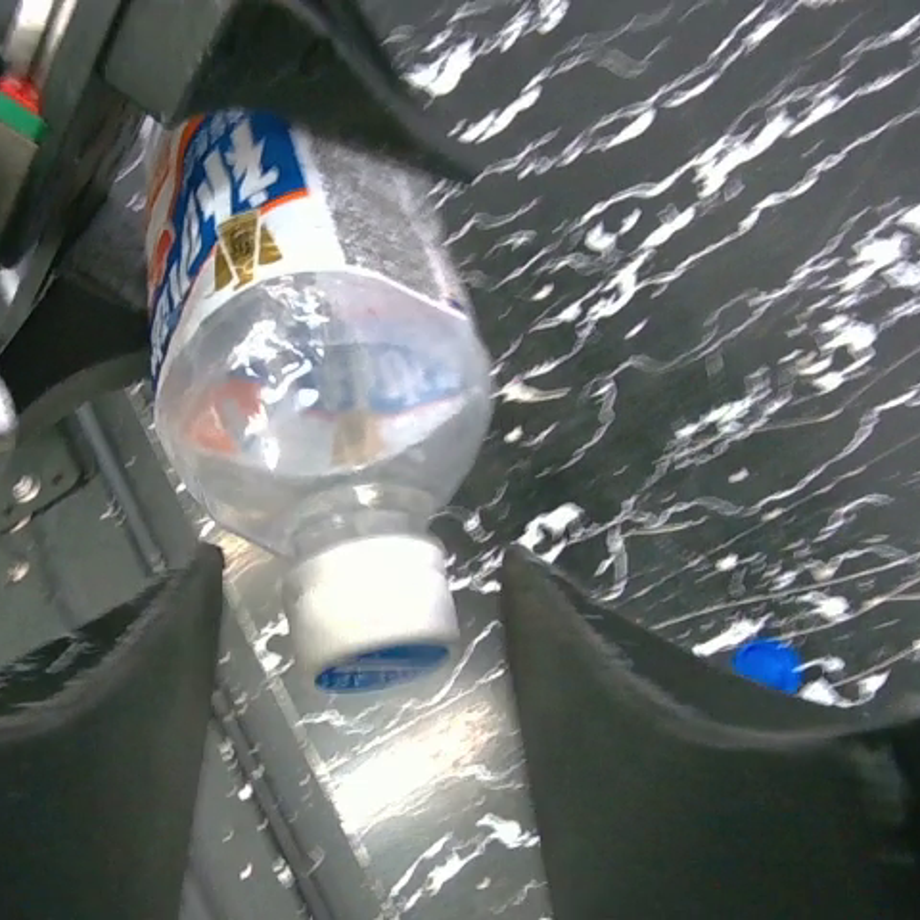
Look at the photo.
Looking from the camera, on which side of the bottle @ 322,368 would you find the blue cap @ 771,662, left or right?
right
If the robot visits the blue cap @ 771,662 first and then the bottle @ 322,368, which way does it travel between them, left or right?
left
